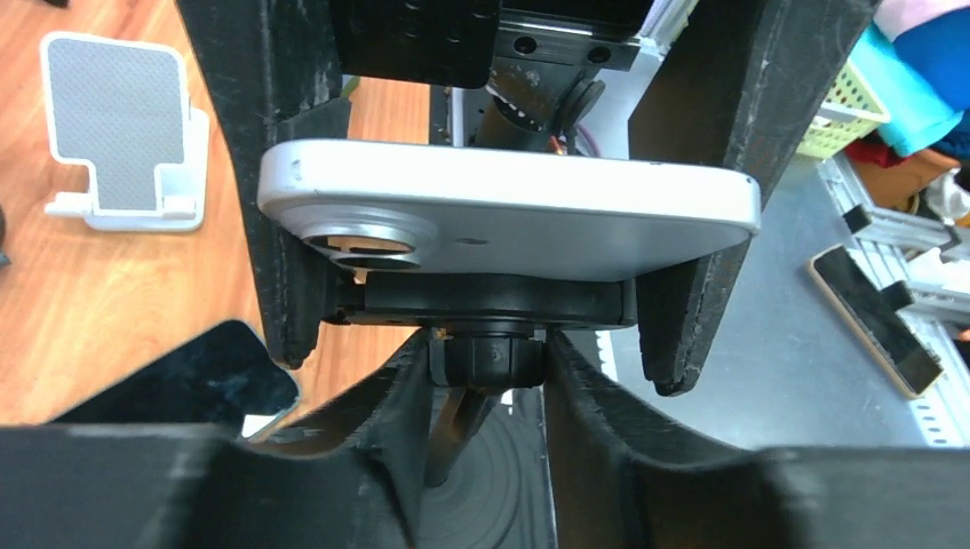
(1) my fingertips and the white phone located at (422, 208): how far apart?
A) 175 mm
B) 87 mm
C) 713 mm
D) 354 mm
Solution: B
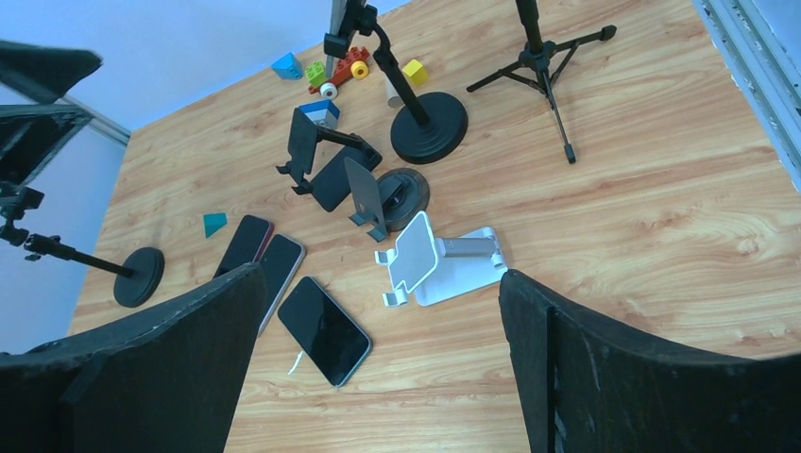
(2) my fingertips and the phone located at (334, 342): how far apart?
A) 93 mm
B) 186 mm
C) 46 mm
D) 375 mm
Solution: D
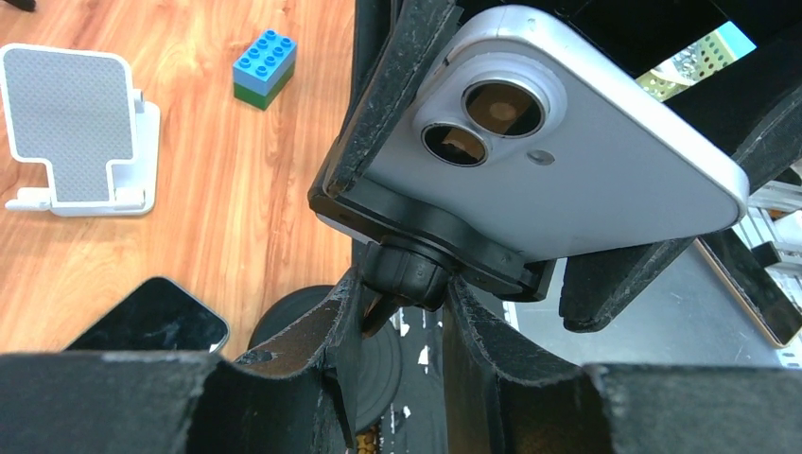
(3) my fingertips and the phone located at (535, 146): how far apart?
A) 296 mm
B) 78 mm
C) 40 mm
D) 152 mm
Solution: B
